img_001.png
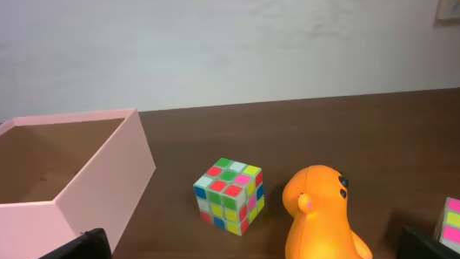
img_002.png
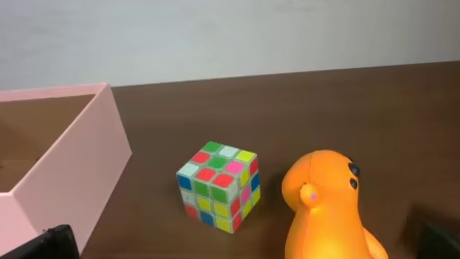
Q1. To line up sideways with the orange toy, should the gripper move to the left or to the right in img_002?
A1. Right.

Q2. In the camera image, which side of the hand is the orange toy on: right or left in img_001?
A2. Right.

